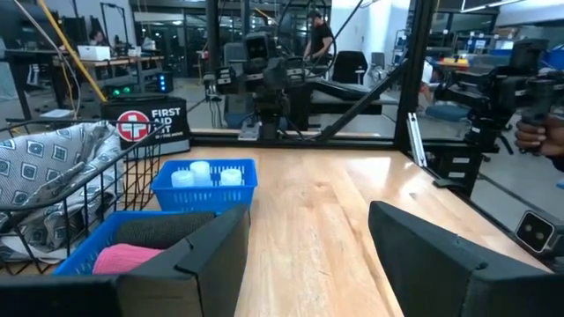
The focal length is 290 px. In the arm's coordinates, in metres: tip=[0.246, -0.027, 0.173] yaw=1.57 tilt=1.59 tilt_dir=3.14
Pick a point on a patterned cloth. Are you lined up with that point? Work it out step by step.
Patterned cloth: pixel (49, 159)
Spot straight below the gripper: below the image
Offset right in the image ≈ -0.296 m
Offset up in the image ≈ 0.231 m
Image right, in the arm's axes = (cos(yaw), sin(yaw)) = (cos(1.57), sin(1.57)) = (0.001, 1.000)
Image up, in the arm's axes = (-sin(yaw), cos(yaw)) = (-1.000, 0.001)
Move = offset right × image right + offset up × image up = -0.296 × (0.001, 1.000) + 0.231 × (-1.000, 0.001) = (-0.231, -0.296) m
Target = tip + move = (0.246, -0.027) + (-0.231, -0.296) = (0.015, -0.323) m
Distance to move = √((-0.231)² + (-0.296)²) = 0.375 m
Lined up (within 0.02 m)? 0.375 ≥ 0.02, so no
